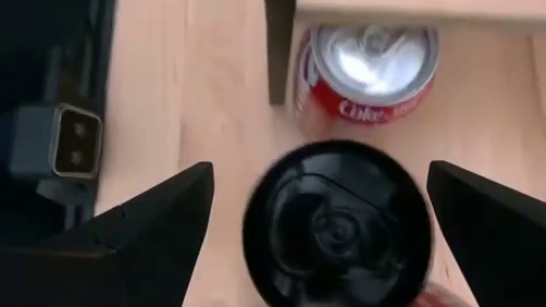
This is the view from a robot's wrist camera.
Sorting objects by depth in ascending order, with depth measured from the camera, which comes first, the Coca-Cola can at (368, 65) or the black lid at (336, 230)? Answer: the black lid
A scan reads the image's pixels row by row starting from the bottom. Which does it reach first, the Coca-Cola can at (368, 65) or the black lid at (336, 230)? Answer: the black lid
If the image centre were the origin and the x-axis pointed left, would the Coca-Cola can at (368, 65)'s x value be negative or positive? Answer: negative
